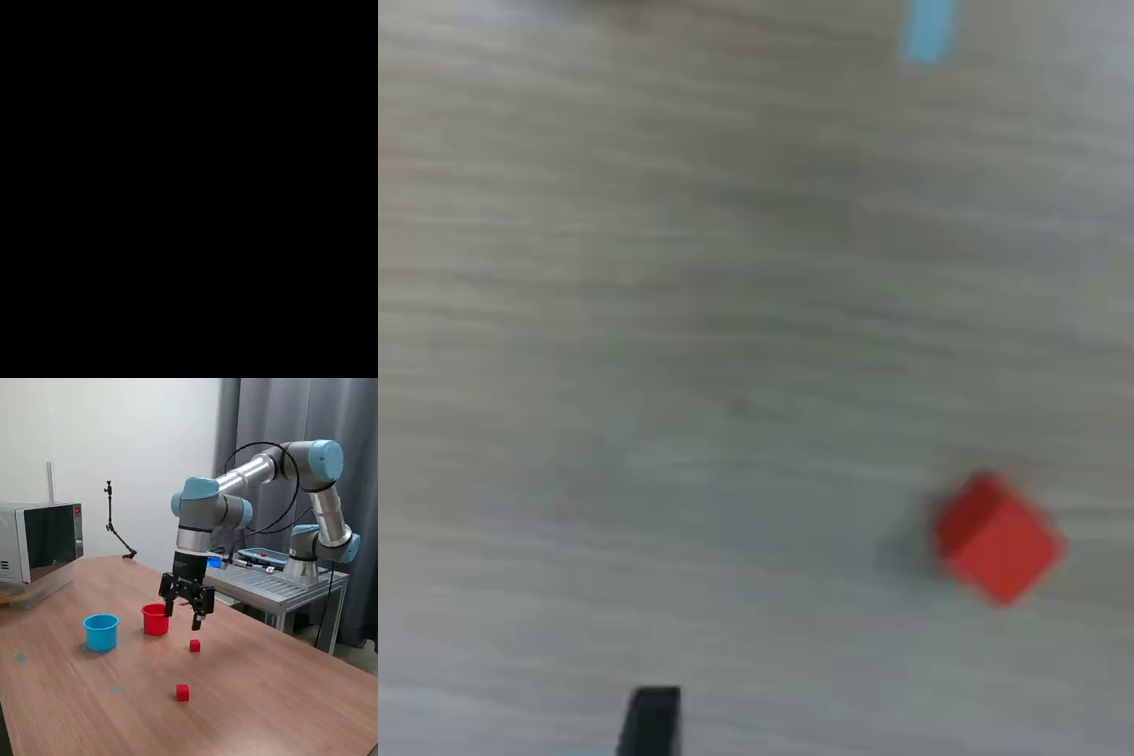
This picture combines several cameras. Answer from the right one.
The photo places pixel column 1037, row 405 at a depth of 298 mm.
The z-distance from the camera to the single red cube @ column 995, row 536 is 284 mm.
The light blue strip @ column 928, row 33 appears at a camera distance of 265 mm.
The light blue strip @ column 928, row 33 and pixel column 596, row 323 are 125 mm apart.
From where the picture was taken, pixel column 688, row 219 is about 279 mm away.
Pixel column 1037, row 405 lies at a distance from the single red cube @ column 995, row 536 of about 44 mm.
